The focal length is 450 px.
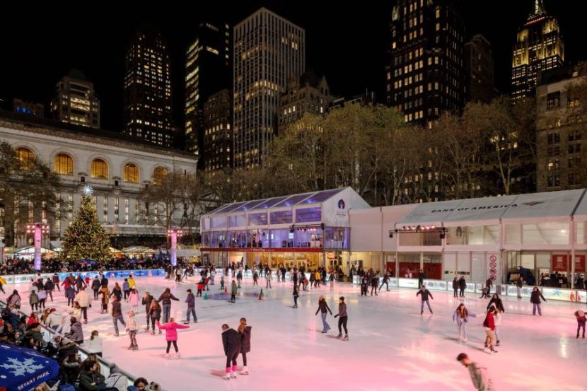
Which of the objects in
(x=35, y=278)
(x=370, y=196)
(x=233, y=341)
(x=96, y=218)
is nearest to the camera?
(x=233, y=341)

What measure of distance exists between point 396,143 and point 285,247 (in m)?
16.5

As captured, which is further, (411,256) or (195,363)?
(411,256)

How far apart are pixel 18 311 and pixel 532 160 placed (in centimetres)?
5070

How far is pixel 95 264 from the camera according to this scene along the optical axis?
1698 inches

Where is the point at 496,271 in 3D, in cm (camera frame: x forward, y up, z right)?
(3041, -511, 1361)

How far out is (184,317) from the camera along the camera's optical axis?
64.9 feet

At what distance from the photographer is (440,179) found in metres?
53.0

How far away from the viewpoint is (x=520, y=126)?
157ft

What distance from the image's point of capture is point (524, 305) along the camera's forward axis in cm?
2405

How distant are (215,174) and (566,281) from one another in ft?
165

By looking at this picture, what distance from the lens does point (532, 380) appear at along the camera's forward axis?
10758mm

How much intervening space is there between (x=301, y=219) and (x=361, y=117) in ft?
52.0

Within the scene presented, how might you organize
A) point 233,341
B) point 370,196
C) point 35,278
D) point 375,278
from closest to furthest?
point 233,341
point 375,278
point 35,278
point 370,196

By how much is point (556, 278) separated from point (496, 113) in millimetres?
21146

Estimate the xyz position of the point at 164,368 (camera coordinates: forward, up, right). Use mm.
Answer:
(11516, -4392, -3272)

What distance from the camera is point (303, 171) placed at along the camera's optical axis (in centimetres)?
5753

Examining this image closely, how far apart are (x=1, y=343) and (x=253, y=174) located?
55.5m

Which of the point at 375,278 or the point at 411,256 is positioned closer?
the point at 375,278

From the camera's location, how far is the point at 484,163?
50.8 metres

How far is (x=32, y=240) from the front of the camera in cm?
6169

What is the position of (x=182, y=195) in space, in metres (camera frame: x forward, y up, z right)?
(68.69, 0.00, -16.84)
